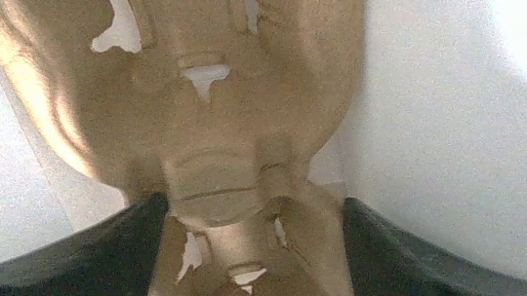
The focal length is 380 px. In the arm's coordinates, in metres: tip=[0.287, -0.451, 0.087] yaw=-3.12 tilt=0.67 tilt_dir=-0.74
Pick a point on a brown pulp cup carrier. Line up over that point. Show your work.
Brown pulp cup carrier: pixel (227, 154)
Where the gripper would land: (251, 202)
Error right in the image ~ 0.002 m
Error up in the image ~ 0.028 m
Image right, in the arm's axes = (cos(yaw), sin(yaw)) = (cos(-3.12), sin(-3.12)) = (-1.000, -0.022)
Image up, in the arm's axes = (-sin(yaw), cos(yaw)) = (0.022, -1.000)
Move = error right * image right + error up * image up = 0.002 * (-1.000, -0.022) + 0.028 * (0.022, -1.000) = (-0.001, -0.028) m
New position = tip + move = (0.287, -0.451) + (-0.001, -0.028) = (0.286, -0.479) m
Distance to move = sqrt((-0.001)**2 + (-0.028)**2) = 0.028 m
Lined up before moving (within 0.02 m)? 0.028 >= 0.02, so no
